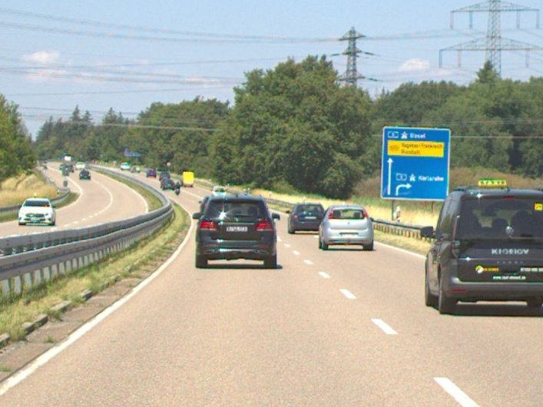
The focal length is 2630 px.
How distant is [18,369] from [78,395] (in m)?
3.19

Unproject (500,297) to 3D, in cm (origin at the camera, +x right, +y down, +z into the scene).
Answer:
(318, 130, 3647)

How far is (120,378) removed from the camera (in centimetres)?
2247

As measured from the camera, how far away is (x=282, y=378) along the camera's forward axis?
74.5ft

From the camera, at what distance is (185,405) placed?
19574 mm

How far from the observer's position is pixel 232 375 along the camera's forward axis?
23.0 metres

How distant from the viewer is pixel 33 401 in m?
19.5

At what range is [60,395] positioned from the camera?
20454mm

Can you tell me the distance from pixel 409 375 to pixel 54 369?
319cm

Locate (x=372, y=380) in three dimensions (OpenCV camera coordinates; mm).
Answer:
(872, 1523, 22798)

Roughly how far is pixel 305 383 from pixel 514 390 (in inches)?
69.4

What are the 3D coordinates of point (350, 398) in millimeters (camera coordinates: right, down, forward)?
(621, 1520, 20681)

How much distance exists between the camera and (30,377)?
22403 millimetres

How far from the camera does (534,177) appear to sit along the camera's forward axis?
124 feet

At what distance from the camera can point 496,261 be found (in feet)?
117
